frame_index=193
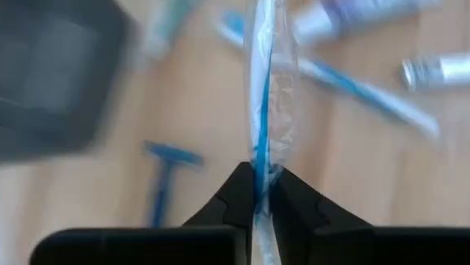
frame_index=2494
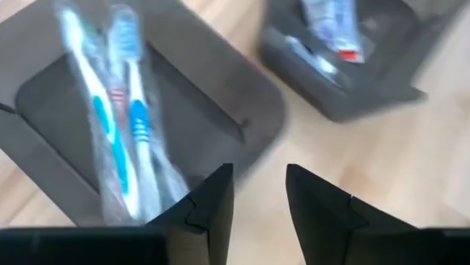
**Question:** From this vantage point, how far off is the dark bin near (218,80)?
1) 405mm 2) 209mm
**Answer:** 2

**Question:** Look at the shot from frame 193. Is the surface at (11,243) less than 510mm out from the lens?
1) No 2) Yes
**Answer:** 2

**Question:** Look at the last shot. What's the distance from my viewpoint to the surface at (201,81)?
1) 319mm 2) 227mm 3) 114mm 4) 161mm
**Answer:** 2

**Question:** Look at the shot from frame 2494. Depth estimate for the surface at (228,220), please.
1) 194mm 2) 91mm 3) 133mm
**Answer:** 2

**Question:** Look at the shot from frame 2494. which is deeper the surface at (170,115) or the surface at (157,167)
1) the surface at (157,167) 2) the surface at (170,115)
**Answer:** 2

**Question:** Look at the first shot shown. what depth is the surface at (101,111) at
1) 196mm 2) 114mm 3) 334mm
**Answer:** 1

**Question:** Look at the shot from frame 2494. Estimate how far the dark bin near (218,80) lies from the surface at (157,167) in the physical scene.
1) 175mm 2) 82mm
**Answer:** 2

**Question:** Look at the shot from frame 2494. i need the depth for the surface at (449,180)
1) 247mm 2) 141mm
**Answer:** 1

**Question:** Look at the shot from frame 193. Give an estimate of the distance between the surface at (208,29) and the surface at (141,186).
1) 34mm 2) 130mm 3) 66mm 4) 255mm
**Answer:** 2

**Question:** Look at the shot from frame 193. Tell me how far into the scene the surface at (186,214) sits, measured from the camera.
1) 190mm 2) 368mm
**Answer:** 1

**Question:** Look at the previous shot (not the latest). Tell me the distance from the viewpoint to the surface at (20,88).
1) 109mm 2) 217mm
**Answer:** 2

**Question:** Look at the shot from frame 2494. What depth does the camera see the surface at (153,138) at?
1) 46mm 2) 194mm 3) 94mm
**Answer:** 2

